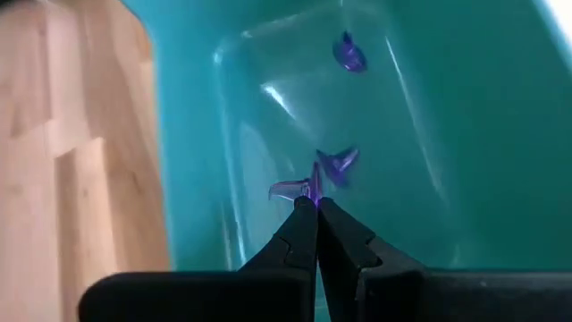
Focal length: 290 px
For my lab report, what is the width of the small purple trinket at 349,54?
1.6 cm
